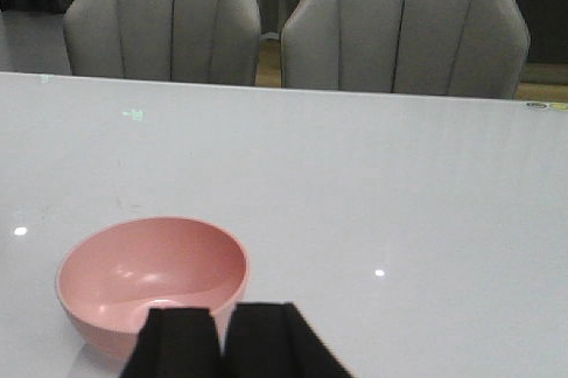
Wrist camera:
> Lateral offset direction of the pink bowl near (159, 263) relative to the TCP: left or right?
From what I can see, left.
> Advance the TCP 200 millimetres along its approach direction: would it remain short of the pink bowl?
Yes
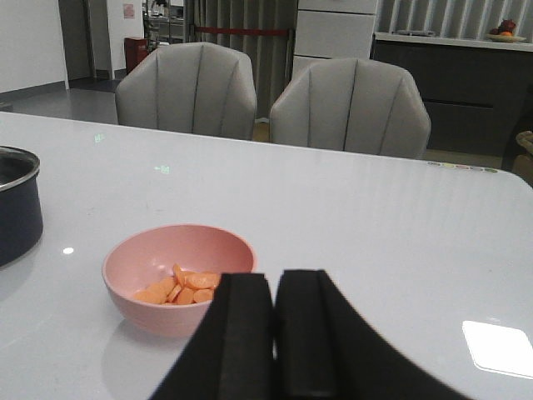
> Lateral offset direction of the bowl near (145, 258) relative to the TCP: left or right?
From what I can see, left.
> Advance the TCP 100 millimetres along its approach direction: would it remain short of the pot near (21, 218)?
Yes
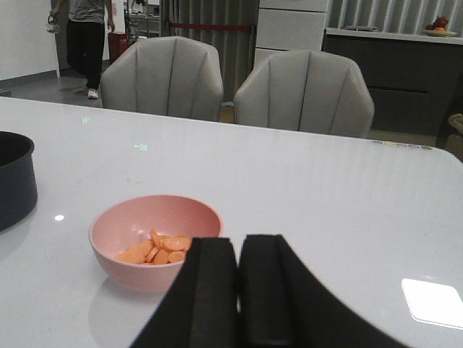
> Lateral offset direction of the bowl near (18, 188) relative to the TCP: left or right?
From what I can see, left.
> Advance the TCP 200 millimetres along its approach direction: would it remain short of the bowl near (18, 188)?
Yes
